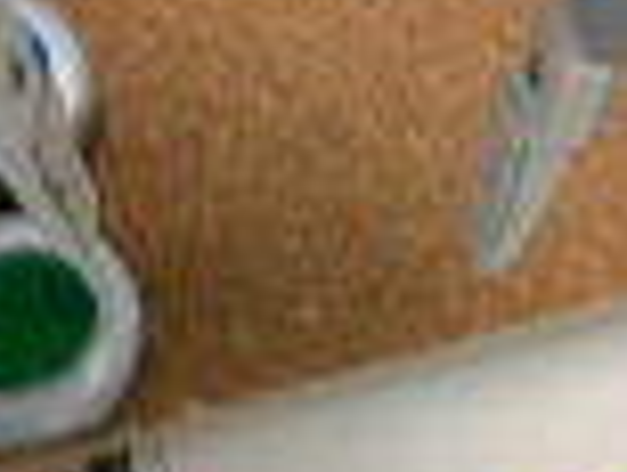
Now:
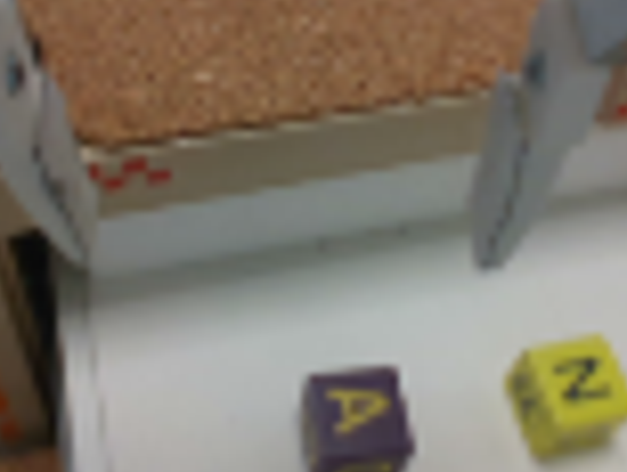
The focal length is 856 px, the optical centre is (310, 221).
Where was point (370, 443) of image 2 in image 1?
out of view
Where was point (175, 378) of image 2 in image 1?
out of view
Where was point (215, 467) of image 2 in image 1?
out of view
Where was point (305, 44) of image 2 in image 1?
[411, 264]
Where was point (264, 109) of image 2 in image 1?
[377, 354]
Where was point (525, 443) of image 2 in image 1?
out of view
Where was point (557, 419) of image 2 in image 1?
out of view
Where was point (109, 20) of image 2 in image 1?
[210, 244]
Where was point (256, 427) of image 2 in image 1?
out of view
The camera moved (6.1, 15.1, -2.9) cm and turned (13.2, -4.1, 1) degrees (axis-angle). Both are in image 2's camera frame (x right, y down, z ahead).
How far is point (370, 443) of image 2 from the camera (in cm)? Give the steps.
Match in image 1: out of view, so can't triangulate
Depth by eye ≈ 31.8 cm
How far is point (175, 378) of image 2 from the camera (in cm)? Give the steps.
Match in image 1: out of view, so can't triangulate
Depth by eye ≈ 36.2 cm
